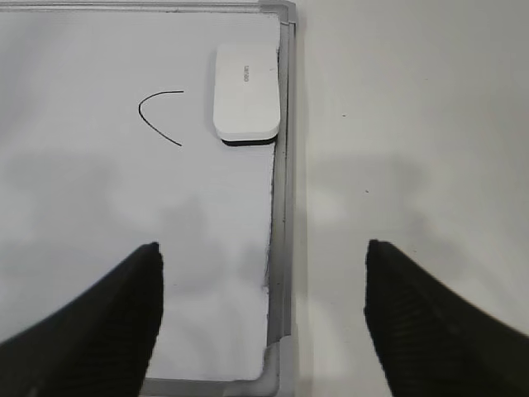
The eraser is approximately 65 mm in width.
The z-distance from the camera to the eraser is 407 mm.
